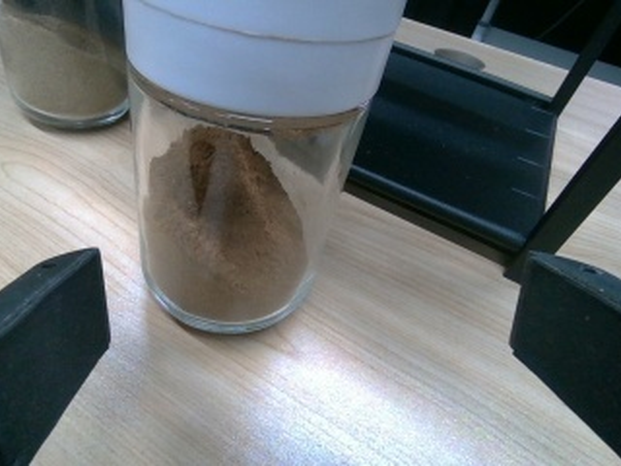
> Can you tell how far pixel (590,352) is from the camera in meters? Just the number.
0.077
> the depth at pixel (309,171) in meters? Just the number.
0.097
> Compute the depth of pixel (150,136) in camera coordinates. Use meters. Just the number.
0.093
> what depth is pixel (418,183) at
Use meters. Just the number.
0.211
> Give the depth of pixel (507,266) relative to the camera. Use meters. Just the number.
0.192
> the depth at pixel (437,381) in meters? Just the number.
0.144
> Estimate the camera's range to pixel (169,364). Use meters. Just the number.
0.126
